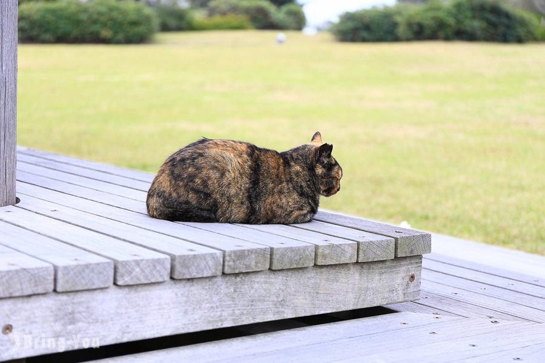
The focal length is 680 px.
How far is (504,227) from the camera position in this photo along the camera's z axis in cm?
733

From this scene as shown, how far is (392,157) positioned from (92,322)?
386 inches

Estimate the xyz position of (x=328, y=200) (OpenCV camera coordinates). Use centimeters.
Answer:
(73, 25, 886)

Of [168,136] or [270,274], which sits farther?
[168,136]

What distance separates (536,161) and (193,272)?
33.0 feet

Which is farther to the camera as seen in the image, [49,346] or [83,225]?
[83,225]

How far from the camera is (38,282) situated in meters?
2.29

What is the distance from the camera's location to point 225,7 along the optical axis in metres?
44.3

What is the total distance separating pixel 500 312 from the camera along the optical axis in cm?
343

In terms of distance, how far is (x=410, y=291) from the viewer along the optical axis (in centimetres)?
339

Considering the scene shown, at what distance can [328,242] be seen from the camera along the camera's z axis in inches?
119

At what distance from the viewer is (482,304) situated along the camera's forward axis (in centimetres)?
355

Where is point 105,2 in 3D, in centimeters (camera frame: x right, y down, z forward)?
(-833, -893, 3403)

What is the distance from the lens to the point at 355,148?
12.6 metres

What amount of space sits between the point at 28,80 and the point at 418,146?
13536mm

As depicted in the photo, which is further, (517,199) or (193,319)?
(517,199)

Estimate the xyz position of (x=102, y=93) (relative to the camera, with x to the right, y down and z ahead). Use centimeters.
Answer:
(-484, -251, 1950)

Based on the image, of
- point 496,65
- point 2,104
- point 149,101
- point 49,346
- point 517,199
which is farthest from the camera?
point 496,65

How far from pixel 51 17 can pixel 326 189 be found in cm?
3111

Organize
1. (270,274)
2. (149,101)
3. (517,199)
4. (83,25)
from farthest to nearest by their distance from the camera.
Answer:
(83,25)
(149,101)
(517,199)
(270,274)

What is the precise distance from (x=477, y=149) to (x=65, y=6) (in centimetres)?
2549

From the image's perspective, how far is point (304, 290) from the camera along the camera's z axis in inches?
119

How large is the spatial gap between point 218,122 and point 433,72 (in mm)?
10803
